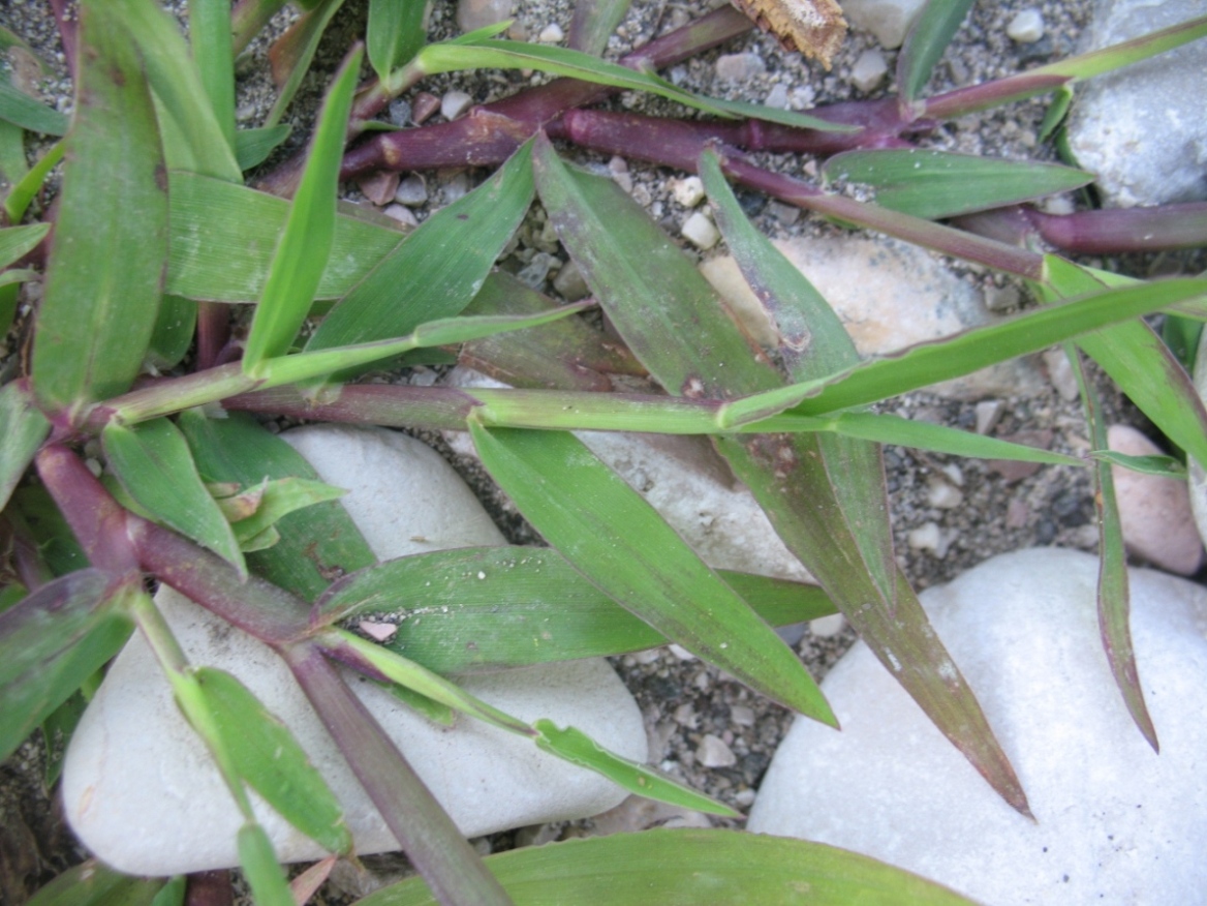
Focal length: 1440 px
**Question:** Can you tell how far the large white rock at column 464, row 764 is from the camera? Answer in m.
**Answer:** Maybe 0.111 metres.

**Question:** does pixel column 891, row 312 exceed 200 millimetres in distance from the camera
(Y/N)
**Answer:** N

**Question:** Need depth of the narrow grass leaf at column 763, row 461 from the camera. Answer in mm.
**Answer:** Looks like 110 millimetres.

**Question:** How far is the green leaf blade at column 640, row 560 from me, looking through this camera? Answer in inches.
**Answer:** Roughly 4.0 inches from the viewpoint.

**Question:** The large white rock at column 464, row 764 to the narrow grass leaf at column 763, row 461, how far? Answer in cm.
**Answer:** Roughly 3.3 centimetres in a straight line.

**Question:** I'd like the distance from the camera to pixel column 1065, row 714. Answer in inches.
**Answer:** Estimated at 4.6 inches.

